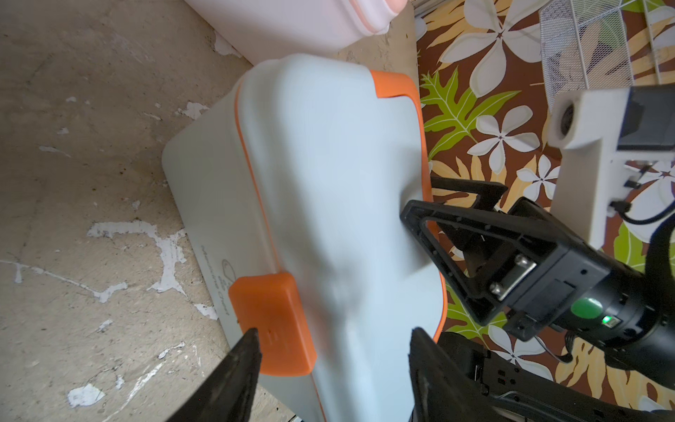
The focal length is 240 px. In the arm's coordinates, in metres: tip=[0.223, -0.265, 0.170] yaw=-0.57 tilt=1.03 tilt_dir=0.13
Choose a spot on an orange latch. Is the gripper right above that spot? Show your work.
Orange latch: pixel (271, 320)
Spot straight below the gripper: (289, 326)
Offset right in the picture ~ -0.003 m
Offset up in the picture ~ 0.001 m
Picture right, in the arm's axes = (cos(yaw), sin(yaw)) = (cos(-0.57), sin(-0.57)) = (0.842, -0.540)
Picture up, in the arm's axes = (-sin(yaw), cos(yaw)) = (0.540, 0.842)
Move = offset right * picture right + offset up * picture up = -0.003 * (0.842, -0.540) + 0.001 * (0.540, 0.842) = (-0.002, 0.002) m
Goal = tip + move = (0.223, -0.265) + (-0.002, 0.002) = (0.221, -0.263) m
Distance to move = sqrt((-0.002)**2 + 0.002**2) = 0.003 m
Lined up (within 0.02 m)? 0.003 < 0.02, so yes
